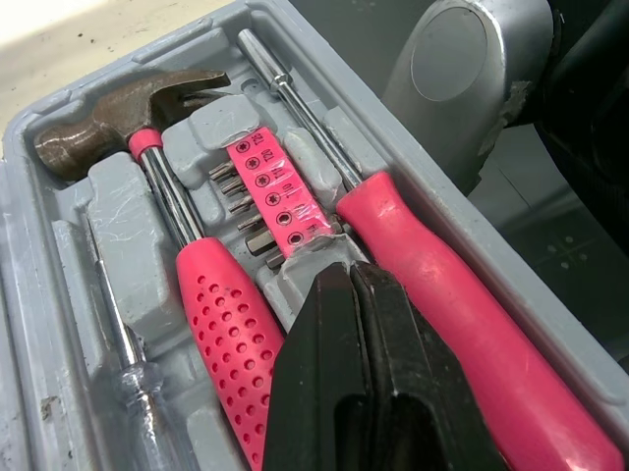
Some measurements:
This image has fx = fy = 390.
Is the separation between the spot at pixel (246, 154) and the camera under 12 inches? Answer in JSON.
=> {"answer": true}
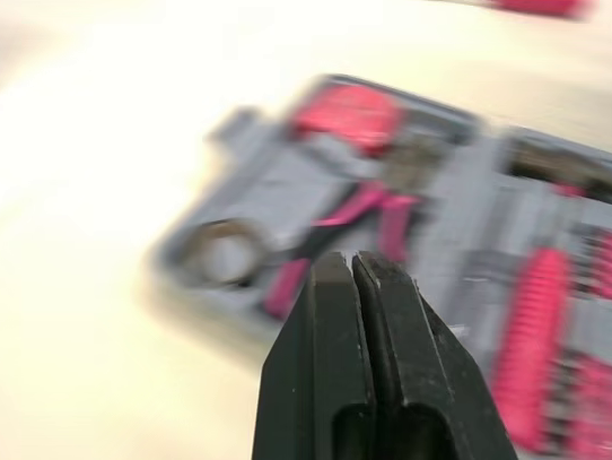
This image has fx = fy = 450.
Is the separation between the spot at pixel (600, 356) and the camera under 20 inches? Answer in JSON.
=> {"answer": true}
